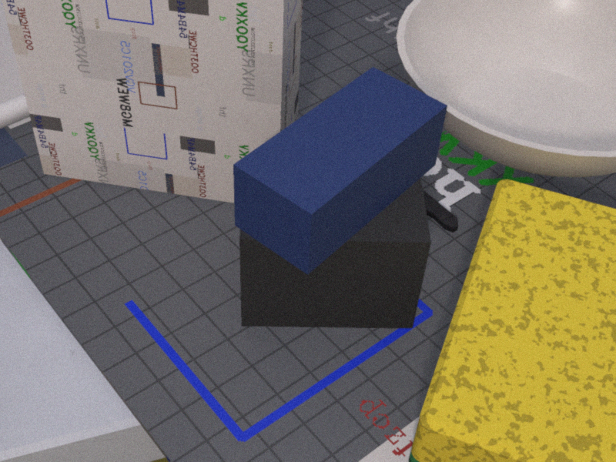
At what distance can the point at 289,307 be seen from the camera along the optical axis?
280 millimetres

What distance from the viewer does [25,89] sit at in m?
0.304

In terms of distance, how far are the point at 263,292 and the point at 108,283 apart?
60 millimetres

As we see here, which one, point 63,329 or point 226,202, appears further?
point 226,202

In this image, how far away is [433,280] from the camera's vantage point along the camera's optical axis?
12.00 inches

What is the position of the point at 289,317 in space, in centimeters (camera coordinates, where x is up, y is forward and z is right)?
(-2.9, 28.4, -0.6)

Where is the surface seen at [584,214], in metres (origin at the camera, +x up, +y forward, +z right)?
(0.006, 0.292, 0.094)

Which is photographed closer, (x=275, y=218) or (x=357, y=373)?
(x=275, y=218)

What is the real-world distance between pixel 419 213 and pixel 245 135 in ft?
0.237

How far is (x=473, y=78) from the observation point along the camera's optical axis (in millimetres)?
383

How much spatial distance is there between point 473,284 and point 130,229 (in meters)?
0.128

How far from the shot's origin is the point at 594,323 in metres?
0.259

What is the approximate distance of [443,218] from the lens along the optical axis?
1.058 ft

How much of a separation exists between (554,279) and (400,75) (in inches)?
5.96

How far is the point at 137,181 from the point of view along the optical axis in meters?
0.327

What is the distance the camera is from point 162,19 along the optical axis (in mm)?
273

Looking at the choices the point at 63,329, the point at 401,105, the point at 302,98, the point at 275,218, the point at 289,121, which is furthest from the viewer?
the point at 302,98
